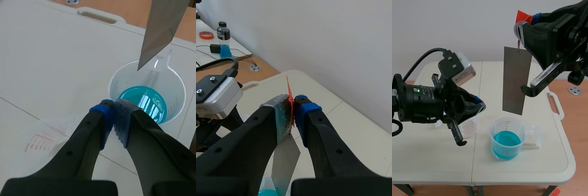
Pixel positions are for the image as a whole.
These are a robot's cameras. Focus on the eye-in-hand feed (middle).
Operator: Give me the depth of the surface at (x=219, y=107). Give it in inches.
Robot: 6.4in
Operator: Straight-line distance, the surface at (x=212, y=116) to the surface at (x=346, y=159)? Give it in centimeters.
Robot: 15.5cm
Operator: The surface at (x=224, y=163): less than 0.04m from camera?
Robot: no
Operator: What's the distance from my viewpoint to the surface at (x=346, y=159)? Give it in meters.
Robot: 0.060m
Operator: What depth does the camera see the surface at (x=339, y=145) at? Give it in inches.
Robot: 2.7in
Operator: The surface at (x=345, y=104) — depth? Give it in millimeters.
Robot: 619mm
